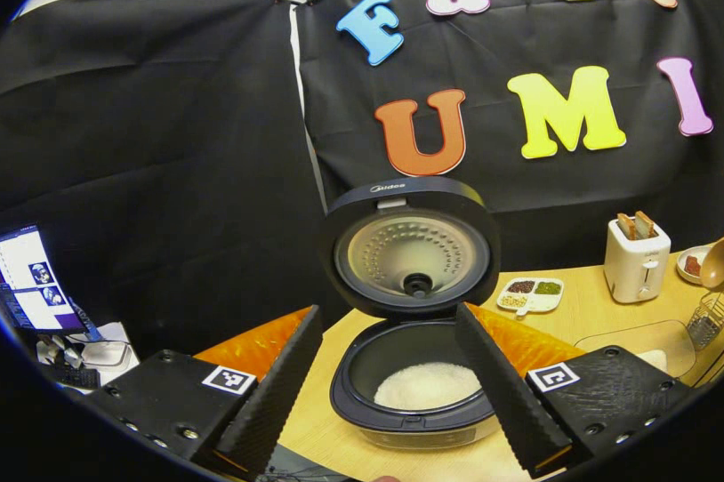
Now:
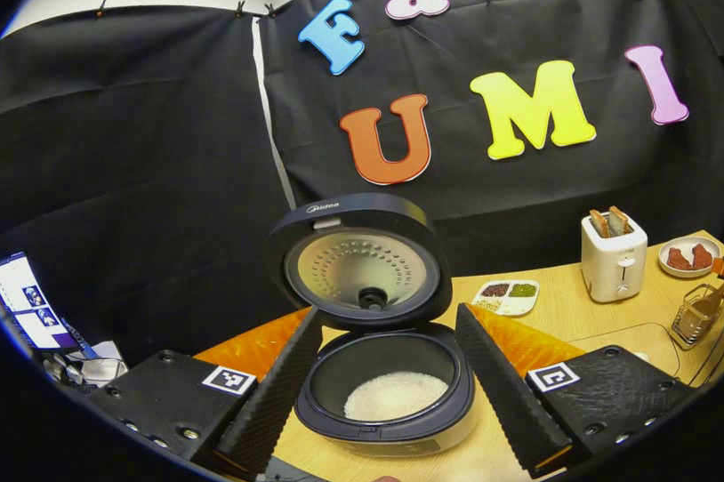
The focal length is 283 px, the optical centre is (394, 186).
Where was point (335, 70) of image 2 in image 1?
[373, 61]
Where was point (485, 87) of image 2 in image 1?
[522, 87]
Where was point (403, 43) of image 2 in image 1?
[442, 38]
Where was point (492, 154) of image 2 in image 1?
[525, 153]
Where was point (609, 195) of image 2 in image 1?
[635, 200]
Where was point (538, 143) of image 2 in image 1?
[570, 145]
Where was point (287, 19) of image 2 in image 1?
[325, 8]
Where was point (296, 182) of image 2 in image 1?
[327, 169]
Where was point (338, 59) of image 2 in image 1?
[376, 50]
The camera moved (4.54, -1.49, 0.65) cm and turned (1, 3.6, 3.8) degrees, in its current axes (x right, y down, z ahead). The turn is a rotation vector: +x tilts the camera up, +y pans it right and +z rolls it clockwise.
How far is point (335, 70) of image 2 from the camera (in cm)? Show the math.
Same point in image 1: (373, 61)
Lens distortion: too large to triangulate
Depth by eye ≈ 91.5 cm
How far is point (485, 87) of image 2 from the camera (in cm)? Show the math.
Same point in image 1: (522, 87)
Lens distortion: too large to triangulate
Depth by eye ≈ 74.8 cm
